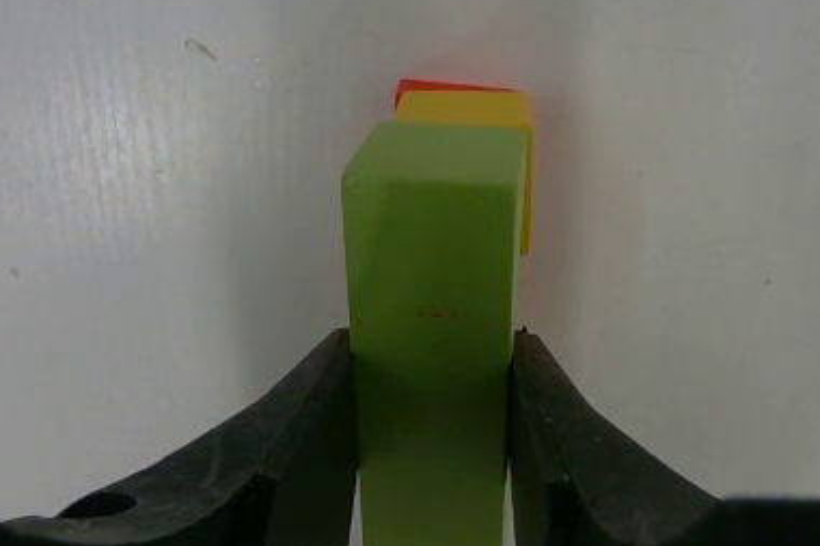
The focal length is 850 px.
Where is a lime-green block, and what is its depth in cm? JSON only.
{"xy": [432, 193], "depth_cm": 11.4}
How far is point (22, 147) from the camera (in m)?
0.186
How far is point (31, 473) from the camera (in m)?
0.223
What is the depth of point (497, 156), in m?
0.123
